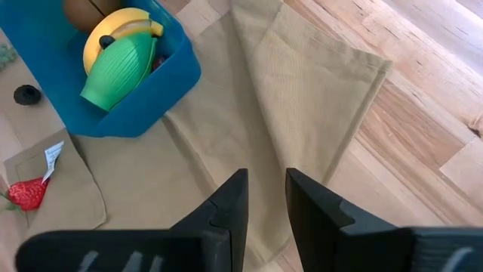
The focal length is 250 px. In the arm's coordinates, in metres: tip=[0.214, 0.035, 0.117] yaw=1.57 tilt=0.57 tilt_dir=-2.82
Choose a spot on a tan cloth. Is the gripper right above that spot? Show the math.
Tan cloth: at (267, 117)
Going straight down, the gripper lands at: (284, 179)
Offset right in the picture ≈ -0.014 m
Offset up in the picture ≈ 0.058 m
Picture right, in the arm's axes = (cos(yaw), sin(yaw)) = (cos(1.57), sin(1.57)) = (0.001, 1.000)
Picture up, in the arm's axes = (-sin(yaw), cos(yaw)) = (-1.000, 0.001)
Move = offset right × picture right + offset up × picture up = -0.014 × (0.001, 1.000) + 0.058 × (-1.000, 0.001) = (-0.058, -0.014) m
New position = tip + move = (0.214, 0.035) + (-0.058, -0.014) = (0.156, 0.021) m
Distance to move = √((-0.058)² + (-0.014)²) = 0.060 m
Lined up (within 0.02 m)? 0.060 ≥ 0.02, so no
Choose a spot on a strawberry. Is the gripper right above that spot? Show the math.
Strawberry: at (26, 193)
Going straight down, the gripper lands at: (284, 179)
Offset right in the picture ≈ -0.260 m
Offset up in the picture ≈ -0.016 m
Picture right, in the arm's axes = (cos(yaw), sin(yaw)) = (cos(1.57), sin(1.57)) = (0.001, 1.000)
Picture up, in the arm's axes = (-sin(yaw), cos(yaw)) = (-1.000, 0.001)
Move = offset right × picture right + offset up × picture up = -0.260 × (0.001, 1.000) + (-0.016) × (-1.000, 0.001) = (0.016, -0.260) m
New position = tip + move = (0.214, 0.035) + (0.016, -0.260) = (0.230, -0.225) m
Distance to move = √(0.016² + (-0.260)²) = 0.260 m
Lined up (within 0.02 m)? 0.260 ≥ 0.02, so no
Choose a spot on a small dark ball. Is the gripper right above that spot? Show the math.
Small dark ball: at (27, 95)
Going straight down, the gripper lands at: (284, 179)
Offset right in the picture ≈ -0.292 m
Offset up in the picture ≈ 0.094 m
Picture right, in the arm's axes = (cos(yaw), sin(yaw)) = (cos(1.57), sin(1.57)) = (0.001, 1.000)
Picture up, in the arm's axes = (-sin(yaw), cos(yaw)) = (-1.000, 0.001)
Move = offset right × picture right + offset up × picture up = -0.292 × (0.001, 1.000) + 0.094 × (-1.000, 0.001) = (-0.094, -0.292) m
New position = tip + move = (0.214, 0.035) + (-0.094, -0.292) = (0.120, -0.257) m
Distance to move = √((-0.094)² + (-0.292)²) = 0.307 m
Lined up (within 0.02 m)? 0.307 ≥ 0.02, so no
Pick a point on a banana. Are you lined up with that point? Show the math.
Banana: at (128, 21)
Going straight down, the gripper lands at: (284, 179)
Offset right in the picture ≈ -0.156 m
Offset up in the picture ≈ 0.161 m
Picture right, in the arm's axes = (cos(yaw), sin(yaw)) = (cos(1.57), sin(1.57)) = (0.001, 1.000)
Picture up, in the arm's axes = (-sin(yaw), cos(yaw)) = (-1.000, 0.001)
Move = offset right × picture right + offset up × picture up = -0.156 × (0.001, 1.000) + 0.161 × (-1.000, 0.001) = (-0.161, -0.156) m
New position = tip + move = (0.214, 0.035) + (-0.161, -0.156) = (0.053, -0.121) m
Distance to move = √((-0.161)² + (-0.156)²) = 0.224 m
Lined up (within 0.02 m)? 0.224 ≥ 0.02, so no
